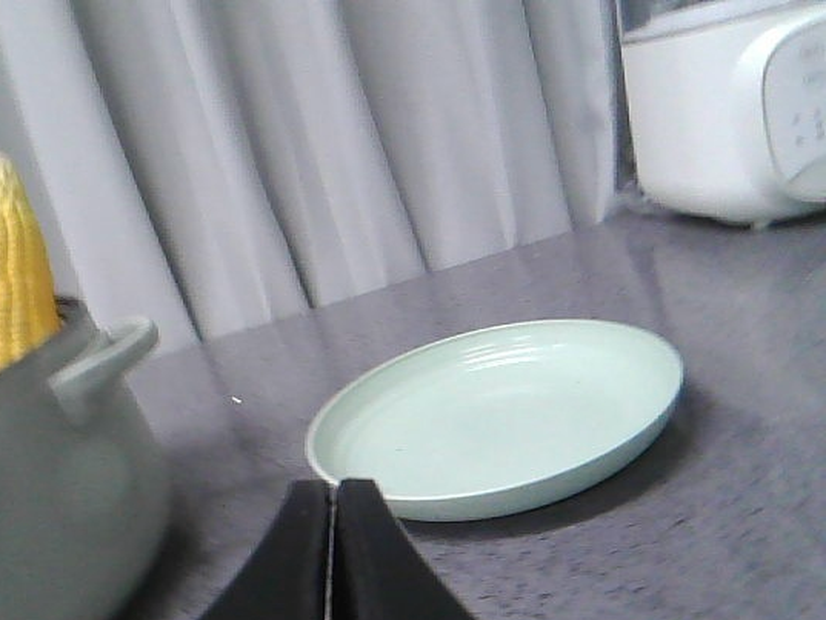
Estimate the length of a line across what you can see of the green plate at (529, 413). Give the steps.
True size: about 18.6 cm
Endpoints: (311, 462), (682, 380)
Size in the image = sqrt((682 - 311)^2 + (462 - 380)^2) = 380 px
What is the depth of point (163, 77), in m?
0.730
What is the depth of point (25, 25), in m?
0.698
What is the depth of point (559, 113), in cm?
75.5
